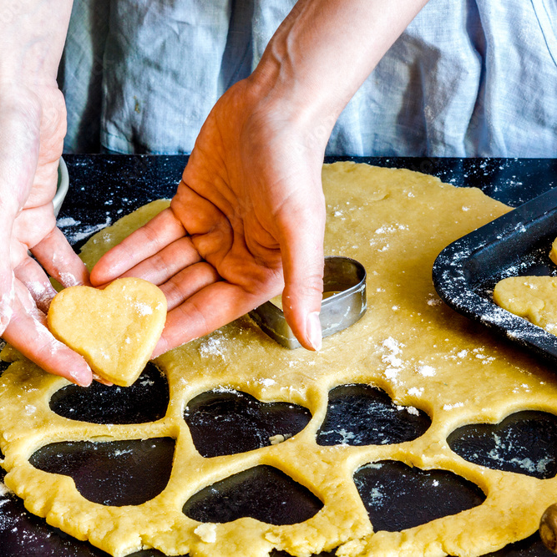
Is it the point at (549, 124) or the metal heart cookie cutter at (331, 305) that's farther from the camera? The point at (549, 124).
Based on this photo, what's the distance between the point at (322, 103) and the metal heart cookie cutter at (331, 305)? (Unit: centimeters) 9.5 cm.
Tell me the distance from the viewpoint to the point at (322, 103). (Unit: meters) 0.565 m.
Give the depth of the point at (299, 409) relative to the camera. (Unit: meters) 0.540 m.
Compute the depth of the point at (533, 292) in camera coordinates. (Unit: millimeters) 579 mm.
